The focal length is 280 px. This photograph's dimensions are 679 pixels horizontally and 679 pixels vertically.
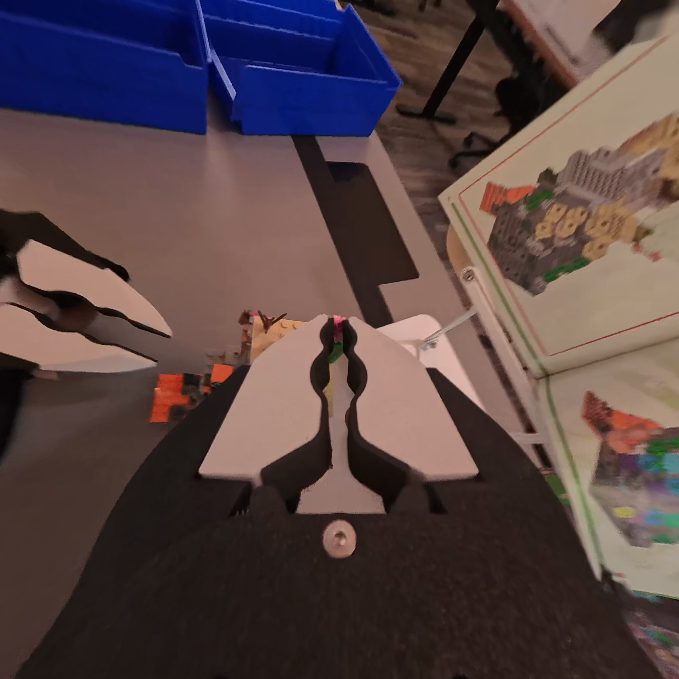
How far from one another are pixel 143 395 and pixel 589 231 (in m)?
0.414

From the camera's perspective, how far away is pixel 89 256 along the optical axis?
18.2cm

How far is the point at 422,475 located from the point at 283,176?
0.506m

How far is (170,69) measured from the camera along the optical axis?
343 millimetres

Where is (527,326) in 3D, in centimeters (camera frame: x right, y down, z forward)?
(15.5, -1.1, 23.5)

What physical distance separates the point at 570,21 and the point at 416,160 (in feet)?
2.943

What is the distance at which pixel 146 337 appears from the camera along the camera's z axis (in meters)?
0.308

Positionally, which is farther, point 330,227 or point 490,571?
point 330,227

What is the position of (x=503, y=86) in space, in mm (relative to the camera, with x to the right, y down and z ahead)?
(963, -1488, 1678)

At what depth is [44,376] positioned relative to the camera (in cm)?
25.3

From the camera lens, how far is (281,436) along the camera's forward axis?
72 millimetres

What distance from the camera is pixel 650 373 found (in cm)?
18.2

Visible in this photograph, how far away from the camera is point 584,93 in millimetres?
215

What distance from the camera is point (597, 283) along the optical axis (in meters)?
0.207

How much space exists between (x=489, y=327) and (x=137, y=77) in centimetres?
49.4

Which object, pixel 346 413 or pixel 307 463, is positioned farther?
pixel 346 413

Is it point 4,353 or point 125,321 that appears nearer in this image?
point 4,353
